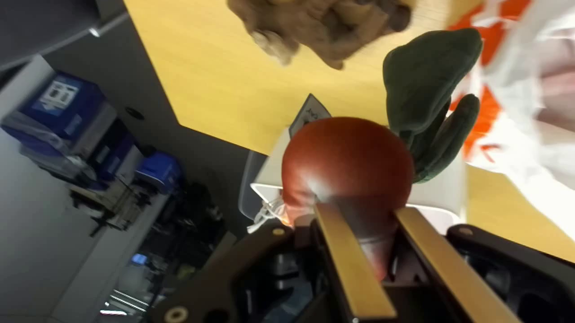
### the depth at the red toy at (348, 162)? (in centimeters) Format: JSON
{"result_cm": 13.0}

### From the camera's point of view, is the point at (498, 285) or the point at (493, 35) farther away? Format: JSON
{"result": "point at (493, 35)"}

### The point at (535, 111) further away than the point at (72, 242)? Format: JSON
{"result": false}

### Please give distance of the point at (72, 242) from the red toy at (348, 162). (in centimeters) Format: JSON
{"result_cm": 594.5}

